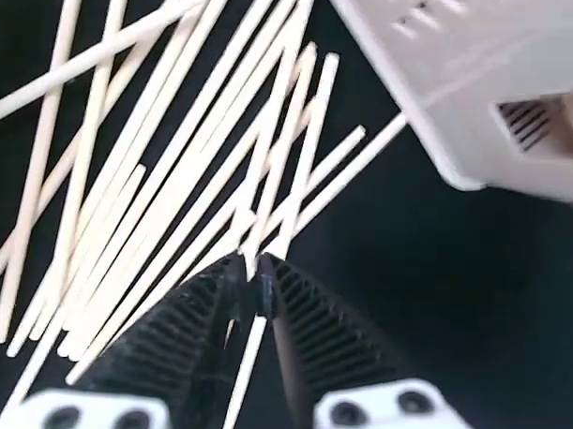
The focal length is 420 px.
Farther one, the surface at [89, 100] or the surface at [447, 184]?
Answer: The surface at [447, 184]
